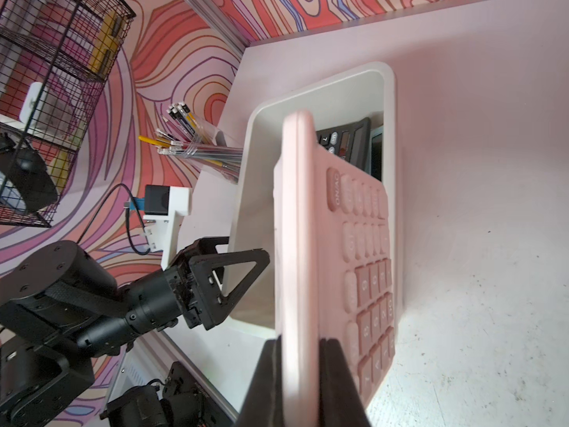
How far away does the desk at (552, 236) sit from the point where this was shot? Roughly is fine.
26 cm
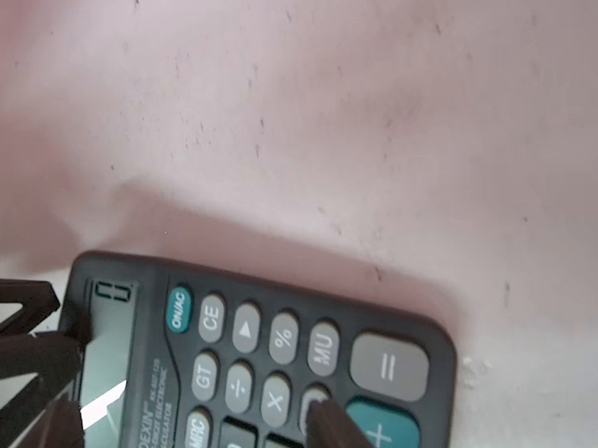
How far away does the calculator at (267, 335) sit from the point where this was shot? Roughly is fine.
16 cm
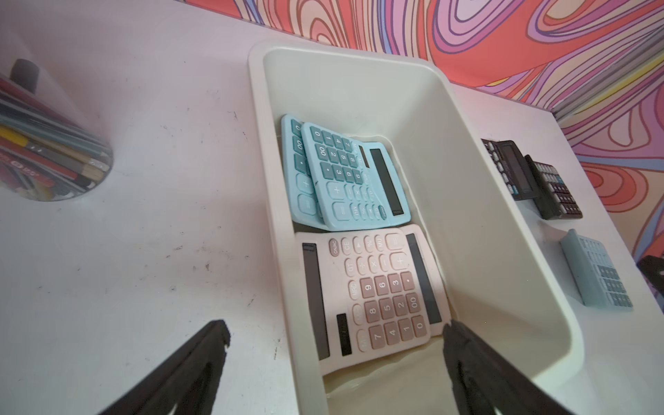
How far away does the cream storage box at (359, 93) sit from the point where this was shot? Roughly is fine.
27 cm
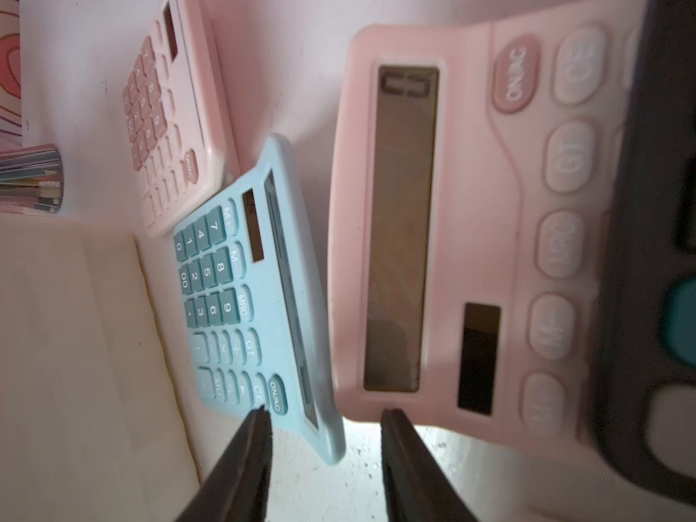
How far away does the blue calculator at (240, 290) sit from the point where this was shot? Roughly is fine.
15 cm
